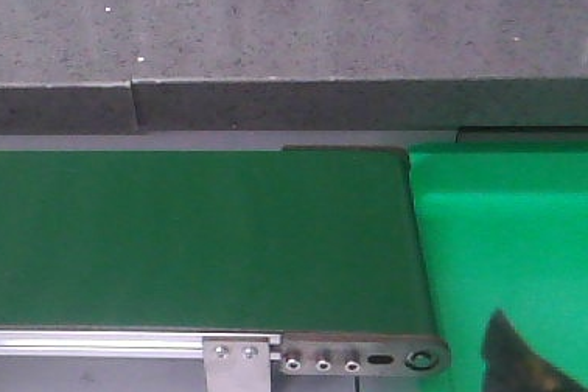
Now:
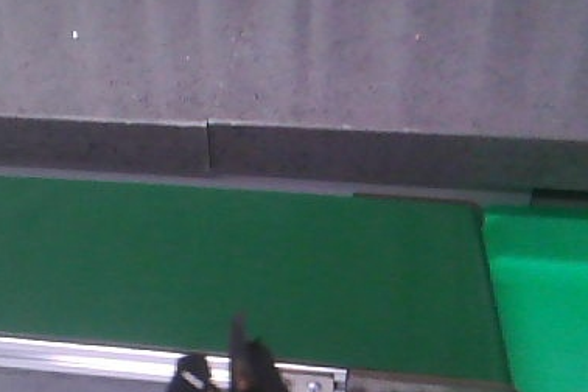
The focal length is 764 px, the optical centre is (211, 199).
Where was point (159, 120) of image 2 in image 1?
[81, 82]
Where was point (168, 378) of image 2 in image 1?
[112, 353]
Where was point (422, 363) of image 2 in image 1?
[352, 320]
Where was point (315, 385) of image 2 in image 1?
[251, 349]
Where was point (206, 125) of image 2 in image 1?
[130, 84]
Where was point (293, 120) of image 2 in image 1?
[218, 74]
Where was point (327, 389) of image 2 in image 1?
[263, 352]
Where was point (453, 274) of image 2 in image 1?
[381, 225]
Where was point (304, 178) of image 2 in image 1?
[233, 131]
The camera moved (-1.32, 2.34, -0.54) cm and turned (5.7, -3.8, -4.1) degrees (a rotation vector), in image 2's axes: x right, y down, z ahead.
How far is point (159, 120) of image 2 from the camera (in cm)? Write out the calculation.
In image 1: (81, 82)
Lens distortion: small
With the camera's turn undone = (81, 82) rotated by (-5.7, 3.8, 4.1) degrees = (140, 153)
Shift in y = 153 − 120 = 33 px
Pixels from centre = 153 − 199 = -46 px
Depth = (focal length × move down − pixels from centre × move ahead) ÷ shift = (764 × 2.34 − (-46) × (-0.54)) ÷ 33 = (1787.76 − 24.84) ÷ 33 = 1762.92 ÷ 33 = 53.4 cm
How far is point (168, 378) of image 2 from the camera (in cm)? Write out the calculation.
In image 1: (112, 353)
Lens distortion: small
With the camera's turn undone = (112, 353) rotated by (-5.7, 3.8, 4.1) degrees = (148, 427)
Shift in y = 427 − 378 = 49 px
Pixels from centre = 427 − 199 = 228 px
Depth = (focal length × move down − pixels from centre × move ahead) ÷ shift = (764 × 2.34 − 228 × (-0.54)) ÷ 49 = (1787.76 − (-123.12)) ÷ 49 = 1910.88 ÷ 49 = 39.0 cm
